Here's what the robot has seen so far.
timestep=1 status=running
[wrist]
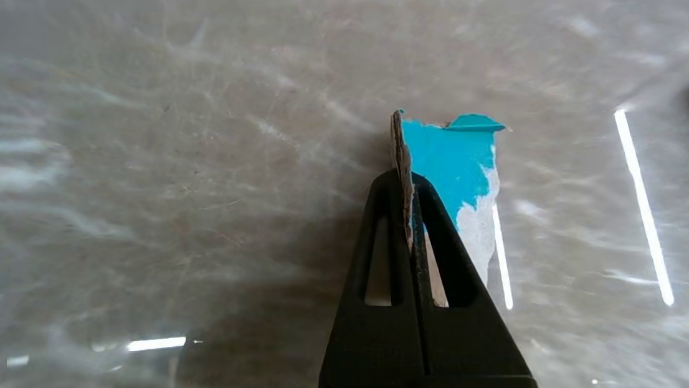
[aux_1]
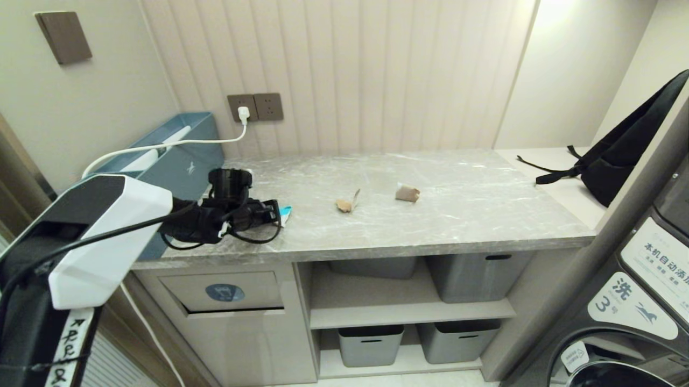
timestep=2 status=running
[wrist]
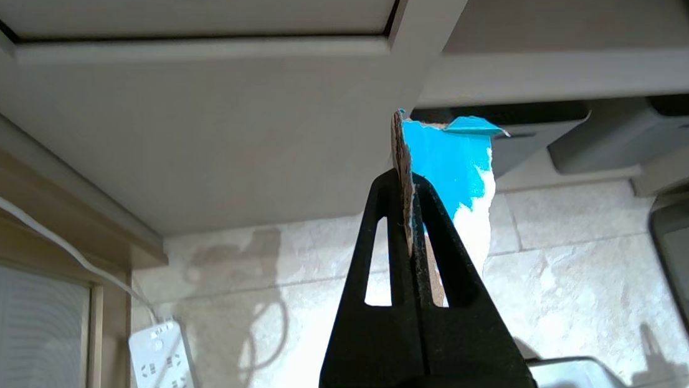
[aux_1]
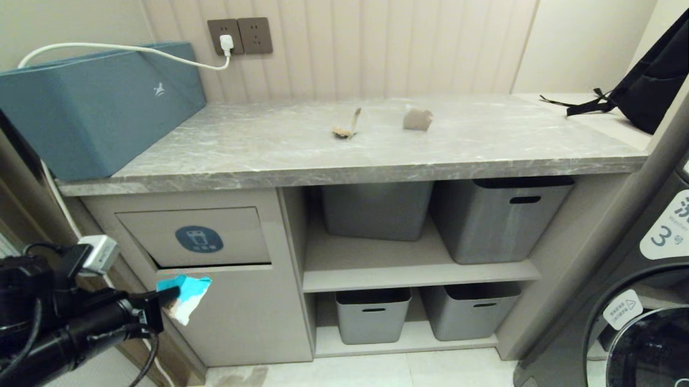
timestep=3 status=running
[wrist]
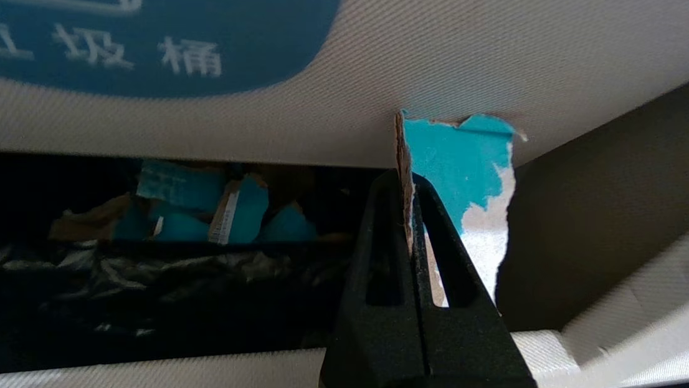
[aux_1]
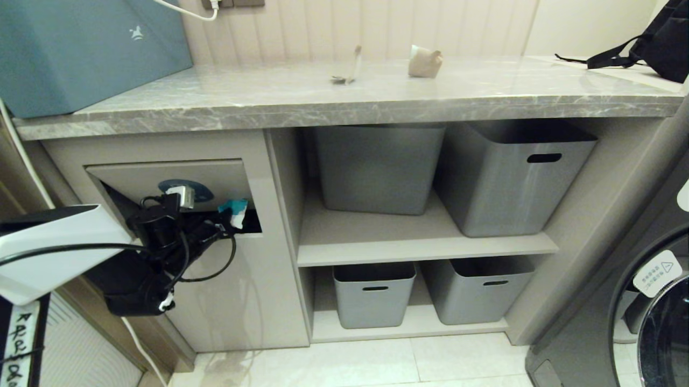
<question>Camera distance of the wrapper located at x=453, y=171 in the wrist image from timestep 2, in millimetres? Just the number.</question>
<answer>128</answer>
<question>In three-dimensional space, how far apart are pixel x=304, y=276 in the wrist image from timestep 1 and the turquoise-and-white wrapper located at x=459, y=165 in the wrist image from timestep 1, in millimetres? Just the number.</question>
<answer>63</answer>
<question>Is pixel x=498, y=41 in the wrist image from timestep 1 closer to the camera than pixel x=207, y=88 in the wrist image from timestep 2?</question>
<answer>yes</answer>
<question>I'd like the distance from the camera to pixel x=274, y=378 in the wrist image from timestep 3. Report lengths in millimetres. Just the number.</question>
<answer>124</answer>
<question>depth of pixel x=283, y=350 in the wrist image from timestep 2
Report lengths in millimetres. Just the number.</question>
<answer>805</answer>
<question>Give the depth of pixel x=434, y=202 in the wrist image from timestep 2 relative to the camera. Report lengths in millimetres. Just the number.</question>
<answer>112</answer>
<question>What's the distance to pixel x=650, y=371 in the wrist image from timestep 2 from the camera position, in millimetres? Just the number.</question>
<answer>867</answer>
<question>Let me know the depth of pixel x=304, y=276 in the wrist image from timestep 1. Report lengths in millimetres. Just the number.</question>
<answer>134</answer>
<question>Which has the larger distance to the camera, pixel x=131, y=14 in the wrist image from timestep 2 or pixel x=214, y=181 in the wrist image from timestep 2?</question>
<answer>pixel x=214, y=181 in the wrist image from timestep 2</answer>
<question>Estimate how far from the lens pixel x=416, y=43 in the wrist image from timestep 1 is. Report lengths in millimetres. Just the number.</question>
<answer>177</answer>
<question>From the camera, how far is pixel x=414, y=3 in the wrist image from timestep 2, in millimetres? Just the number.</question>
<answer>328</answer>
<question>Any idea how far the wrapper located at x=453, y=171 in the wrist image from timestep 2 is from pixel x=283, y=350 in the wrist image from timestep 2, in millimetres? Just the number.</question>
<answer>764</answer>
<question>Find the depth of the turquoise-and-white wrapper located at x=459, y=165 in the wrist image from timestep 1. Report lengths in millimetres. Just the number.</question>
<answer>133</answer>
